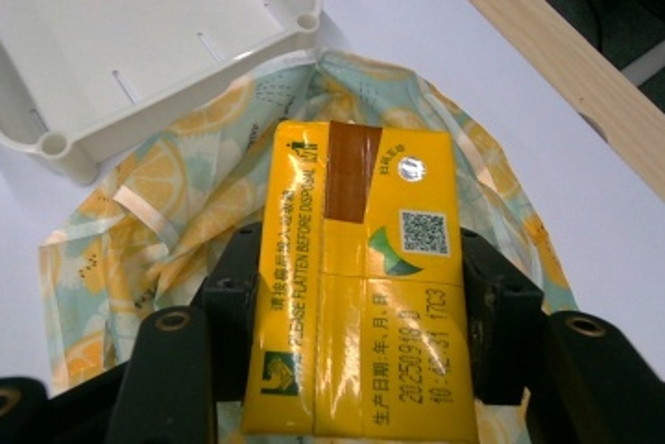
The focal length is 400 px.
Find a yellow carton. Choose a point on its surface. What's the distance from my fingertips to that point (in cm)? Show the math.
Where the fingertips would meet: pixel (344, 253), depth ≈ 11.2 cm
Yellow carton: pixel (362, 278), depth ≈ 8.0 cm
Ahead = object depth − fingertip depth = 8.0 − 11.2 = -3.2 cm
Right of the fingertips ≈ 0.1 cm
Down from the fingertips ≈ 0.3 cm
Total distance = √(ahead² + right² + down²) = √((-3.2)² + 0.1² + 0.3²) = 3.2 cm
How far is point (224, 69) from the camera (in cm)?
23.2
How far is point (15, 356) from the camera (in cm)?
20.3
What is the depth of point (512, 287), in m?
0.072
